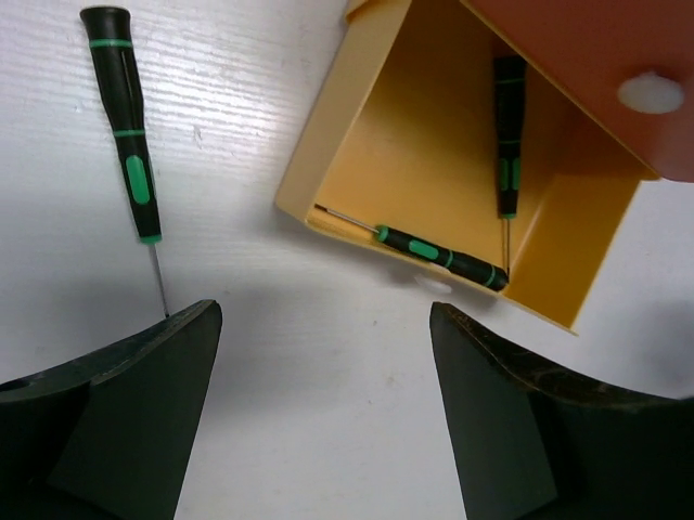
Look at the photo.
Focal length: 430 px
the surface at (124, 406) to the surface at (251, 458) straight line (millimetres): 188
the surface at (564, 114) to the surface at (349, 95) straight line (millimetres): 184
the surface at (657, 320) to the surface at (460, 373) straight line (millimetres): 393
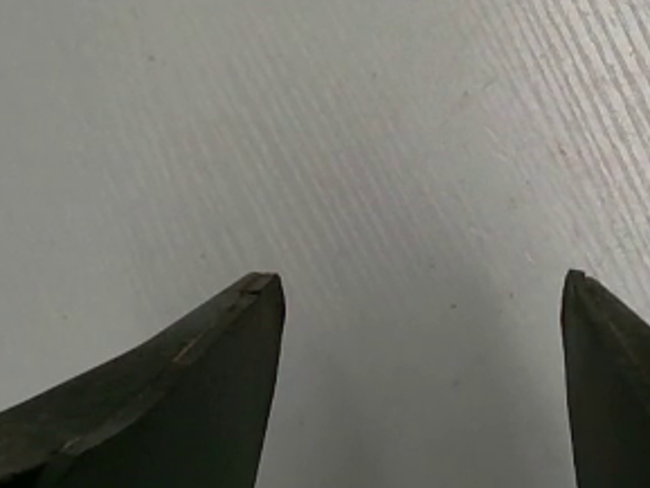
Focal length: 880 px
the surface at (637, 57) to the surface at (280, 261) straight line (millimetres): 126
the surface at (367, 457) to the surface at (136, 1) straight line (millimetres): 162
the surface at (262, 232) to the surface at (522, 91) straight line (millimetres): 92
